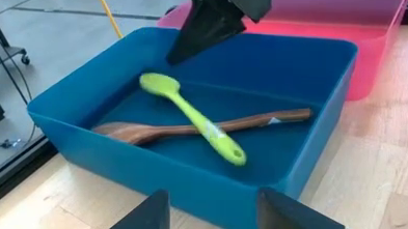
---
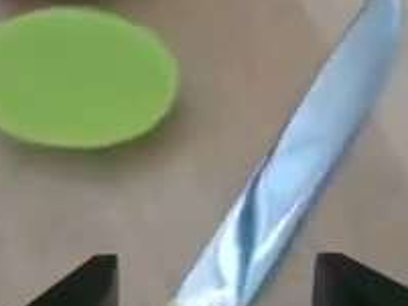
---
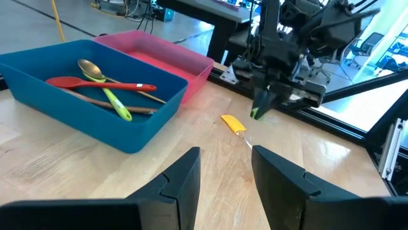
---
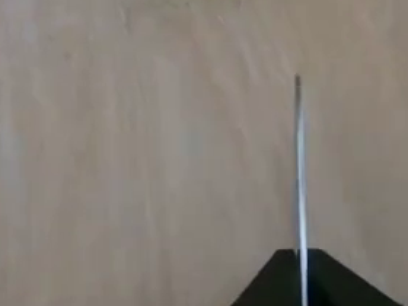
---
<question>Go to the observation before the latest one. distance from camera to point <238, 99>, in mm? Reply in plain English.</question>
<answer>Measured from the camera, point <238, 99> is 564 mm away.</answer>
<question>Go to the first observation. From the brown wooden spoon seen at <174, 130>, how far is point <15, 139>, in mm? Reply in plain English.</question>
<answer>distance from the brown wooden spoon seen at <174, 130> to point <15, 139> is roughly 1987 mm</answer>
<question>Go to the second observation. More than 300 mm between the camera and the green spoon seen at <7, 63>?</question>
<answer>No</answer>
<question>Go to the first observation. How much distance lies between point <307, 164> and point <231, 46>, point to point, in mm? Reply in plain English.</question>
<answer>A straight line from point <307, 164> to point <231, 46> would be 179 mm long.</answer>
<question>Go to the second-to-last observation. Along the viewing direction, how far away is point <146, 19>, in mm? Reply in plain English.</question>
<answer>Measured from the camera, point <146, 19> is 3869 mm away.</answer>
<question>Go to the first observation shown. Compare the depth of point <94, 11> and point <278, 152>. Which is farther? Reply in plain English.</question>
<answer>When point <94, 11> and point <278, 152> are compared by camera distance, the farther is point <94, 11>.</answer>
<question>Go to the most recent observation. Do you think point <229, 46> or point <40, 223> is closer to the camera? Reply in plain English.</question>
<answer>Of the two, point <229, 46> and point <40, 223>, the one nearest the camera is point <40, 223>.</answer>
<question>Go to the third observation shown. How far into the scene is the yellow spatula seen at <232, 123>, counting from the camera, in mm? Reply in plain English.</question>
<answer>The yellow spatula seen at <232, 123> has a depth from the camera of 448 mm.</answer>
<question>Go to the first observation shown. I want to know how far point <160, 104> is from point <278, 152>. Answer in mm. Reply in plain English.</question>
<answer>The Euclidean distance from point <160, 104> to point <278, 152> measures 154 mm.</answer>
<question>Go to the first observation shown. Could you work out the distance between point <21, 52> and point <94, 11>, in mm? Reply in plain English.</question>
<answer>Taking depth into account, point <21, 52> and point <94, 11> are 1102 mm apart.</answer>
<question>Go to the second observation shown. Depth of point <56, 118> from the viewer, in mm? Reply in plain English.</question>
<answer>Point <56, 118> has a depth from the camera of 175 mm.</answer>
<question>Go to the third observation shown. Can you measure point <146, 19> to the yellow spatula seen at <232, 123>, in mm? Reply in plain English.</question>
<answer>The estimated distance from the yellow spatula seen at <232, 123> to point <146, 19> is 4059 mm.</answer>
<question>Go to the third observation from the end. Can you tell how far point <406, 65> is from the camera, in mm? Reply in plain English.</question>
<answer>The estimated depth of point <406, 65> from the camera is 182 mm.</answer>
